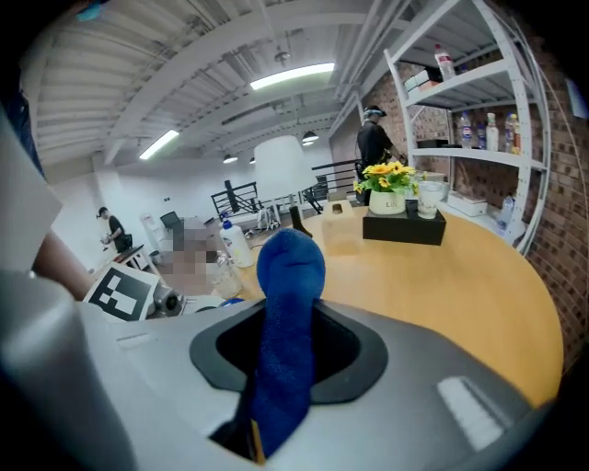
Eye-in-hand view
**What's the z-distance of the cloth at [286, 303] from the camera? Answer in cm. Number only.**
8.5

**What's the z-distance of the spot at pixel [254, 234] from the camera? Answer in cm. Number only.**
261.8

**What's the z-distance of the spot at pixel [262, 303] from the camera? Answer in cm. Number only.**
9.2

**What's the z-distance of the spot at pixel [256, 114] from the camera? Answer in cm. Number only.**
287.5

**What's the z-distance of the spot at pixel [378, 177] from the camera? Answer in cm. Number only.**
40.7

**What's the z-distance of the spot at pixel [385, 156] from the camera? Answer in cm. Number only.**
138.8

